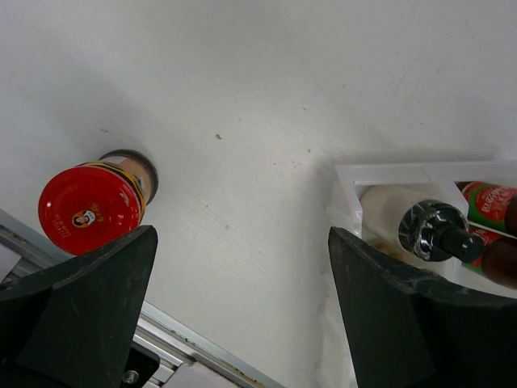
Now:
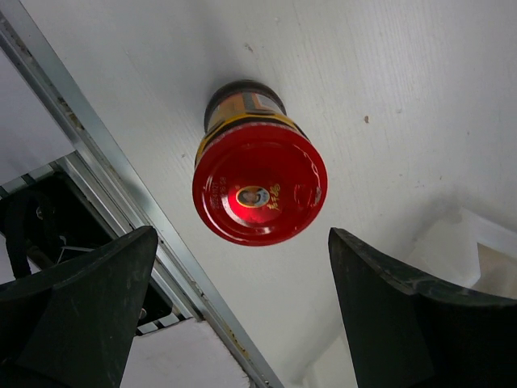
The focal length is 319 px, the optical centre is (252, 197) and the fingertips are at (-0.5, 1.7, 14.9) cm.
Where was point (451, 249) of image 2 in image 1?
[341, 200]
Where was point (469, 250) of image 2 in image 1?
[349, 194]
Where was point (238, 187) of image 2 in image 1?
[70, 217]
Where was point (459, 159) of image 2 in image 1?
[312, 130]
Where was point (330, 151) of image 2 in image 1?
[207, 172]
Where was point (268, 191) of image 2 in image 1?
[91, 210]
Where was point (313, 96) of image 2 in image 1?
[168, 139]
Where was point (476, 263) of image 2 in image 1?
[356, 202]
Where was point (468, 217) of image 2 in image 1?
[342, 170]
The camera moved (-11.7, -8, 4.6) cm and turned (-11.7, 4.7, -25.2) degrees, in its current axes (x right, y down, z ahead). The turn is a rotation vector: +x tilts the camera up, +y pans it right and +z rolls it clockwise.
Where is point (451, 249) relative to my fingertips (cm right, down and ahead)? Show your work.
In image 1: (341, 200)
Lens distortion: small
Corrected for the turn = (341, 200) rotated by (11.7, -4.7, 25.2) degrees = (319, 169)
Disparity in x = 319 - 451 = -132 px
Pixels from centre = 319 - 252 = 67 px
Depth = (focal length * move right - pixels from centre * move ahead) / disparity = (319 * (-11.7) - 67 * 4.6) / (-132) = (-3732.3 - 308.2) / (-132) = -4040.5 / (-132) = 30.6 cm
Right of the camera: about 19.4 cm
Down from the camera: about 5.1 cm
From the fingertips = (right, down, depth) - fingertips = (19.4, 5.1, 30.6) - (-0.5, 1.7, 14.9) = (19.9, 3.4, 15.7) cm
Between the fingers? no
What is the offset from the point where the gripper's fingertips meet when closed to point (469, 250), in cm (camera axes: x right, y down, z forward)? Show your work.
In image 1: (349, 194)
Lens distortion: small
Corrected for the turn = (349, 194) rotated by (11.7, -4.7, 25.2) degrees = (329, 167)
Disparity in x = 329 - 469 = -140 px
Pixels from centre = 329 - 252 = 77 px
Depth = (focal length * move right - pixels from centre * move ahead) / disparity = (319 * (-11.7) - 77 * 4.6) / (-140) = (-3732.3 - 354.2) / (-140) = -4086.5 / (-140) = 29.2 cm
Right of the camera: about 20.3 cm
Down from the camera: about 4.9 cm
From the fingertips = (right, down, depth) - fingertips = (20.3, 4.9, 29.2) - (-0.5, 1.7, 14.9) = (20.8, 3.2, 14.3) cm
Between the fingers? no
